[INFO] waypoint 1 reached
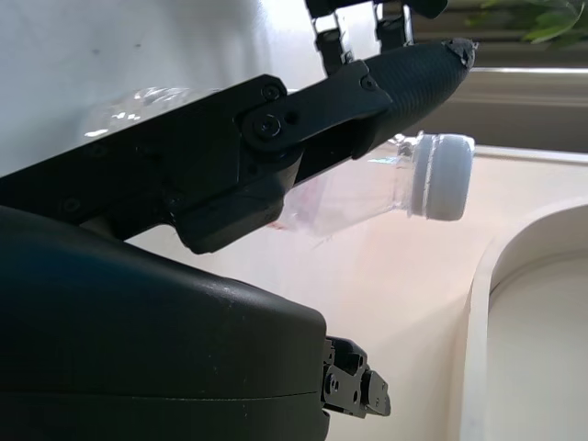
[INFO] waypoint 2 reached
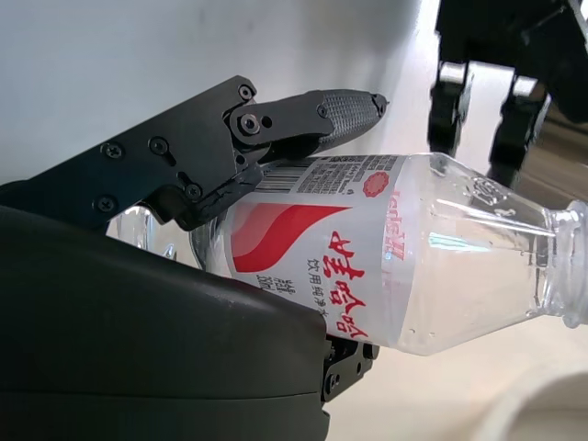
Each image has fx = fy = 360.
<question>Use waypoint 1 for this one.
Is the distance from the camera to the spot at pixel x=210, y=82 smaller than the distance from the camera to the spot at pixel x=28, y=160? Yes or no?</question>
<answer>No.</answer>
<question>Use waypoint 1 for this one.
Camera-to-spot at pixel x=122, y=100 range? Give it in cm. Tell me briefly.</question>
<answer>It's 18.8 centimeters away.</answer>
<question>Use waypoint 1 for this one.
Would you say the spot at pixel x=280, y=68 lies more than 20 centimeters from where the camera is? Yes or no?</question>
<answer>Yes.</answer>
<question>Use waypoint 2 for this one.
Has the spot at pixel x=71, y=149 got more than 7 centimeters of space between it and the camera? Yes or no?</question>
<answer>Yes.</answer>
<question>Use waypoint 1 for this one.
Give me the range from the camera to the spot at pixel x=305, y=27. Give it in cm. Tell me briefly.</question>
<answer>It's 36.7 centimeters away.</answer>
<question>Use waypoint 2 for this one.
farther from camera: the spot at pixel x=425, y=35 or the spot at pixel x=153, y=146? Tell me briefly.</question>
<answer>My answer is the spot at pixel x=425, y=35.</answer>
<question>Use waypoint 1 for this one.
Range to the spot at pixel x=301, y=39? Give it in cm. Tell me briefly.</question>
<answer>The camera is 36.6 centimeters from the spot at pixel x=301, y=39.</answer>
